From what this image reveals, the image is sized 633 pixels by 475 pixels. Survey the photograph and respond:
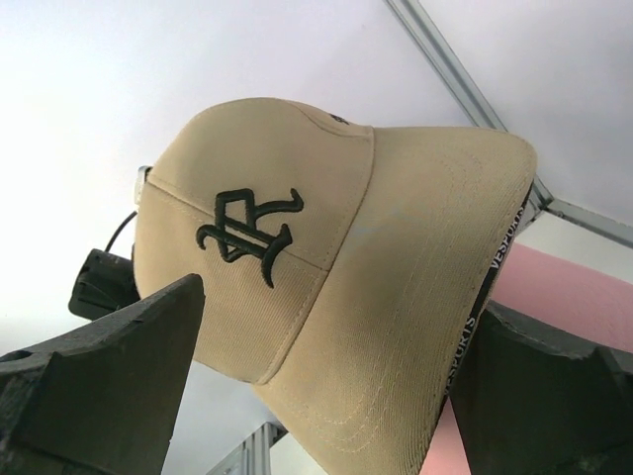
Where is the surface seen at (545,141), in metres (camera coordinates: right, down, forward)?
(0.339, -0.144, 0.575)

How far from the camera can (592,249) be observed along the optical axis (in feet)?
1.862

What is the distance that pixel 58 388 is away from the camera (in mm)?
65

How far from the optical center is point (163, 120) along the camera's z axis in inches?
23.42

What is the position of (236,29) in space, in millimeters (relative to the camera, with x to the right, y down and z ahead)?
(-122, -307, 565)

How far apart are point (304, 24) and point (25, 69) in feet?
1.321

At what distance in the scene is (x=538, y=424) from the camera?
76 mm

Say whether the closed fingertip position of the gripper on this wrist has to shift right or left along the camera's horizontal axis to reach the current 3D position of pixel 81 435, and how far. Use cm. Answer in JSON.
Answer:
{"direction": "left", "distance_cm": 4.3}

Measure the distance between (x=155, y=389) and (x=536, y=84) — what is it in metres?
0.548

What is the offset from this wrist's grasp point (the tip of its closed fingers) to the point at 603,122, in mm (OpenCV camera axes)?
(325, -148, 285)

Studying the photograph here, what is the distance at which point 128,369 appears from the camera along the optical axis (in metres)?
0.089

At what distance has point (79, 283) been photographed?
38.5 cm

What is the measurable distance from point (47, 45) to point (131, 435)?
25.13 inches

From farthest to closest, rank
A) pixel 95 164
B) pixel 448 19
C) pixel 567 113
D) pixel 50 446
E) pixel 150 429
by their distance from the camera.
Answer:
pixel 95 164 > pixel 448 19 > pixel 567 113 > pixel 150 429 > pixel 50 446

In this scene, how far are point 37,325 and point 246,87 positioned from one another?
55.8cm

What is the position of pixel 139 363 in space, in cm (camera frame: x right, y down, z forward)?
(-4.5, 3.1, 9.5)

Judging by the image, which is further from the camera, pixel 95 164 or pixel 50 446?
pixel 95 164

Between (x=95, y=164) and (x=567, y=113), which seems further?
(x=95, y=164)

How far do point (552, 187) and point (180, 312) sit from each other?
0.731m

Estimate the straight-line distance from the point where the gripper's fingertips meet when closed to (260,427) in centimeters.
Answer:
82.1

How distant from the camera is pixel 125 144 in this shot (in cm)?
59.9

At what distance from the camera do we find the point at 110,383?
0.268ft

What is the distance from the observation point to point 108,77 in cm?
56.1

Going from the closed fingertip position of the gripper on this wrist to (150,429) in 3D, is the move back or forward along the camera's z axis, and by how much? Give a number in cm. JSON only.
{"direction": "back", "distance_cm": 4.8}

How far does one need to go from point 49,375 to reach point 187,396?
82.1cm

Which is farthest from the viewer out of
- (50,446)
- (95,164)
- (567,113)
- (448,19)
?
(95,164)

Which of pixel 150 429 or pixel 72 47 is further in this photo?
pixel 72 47
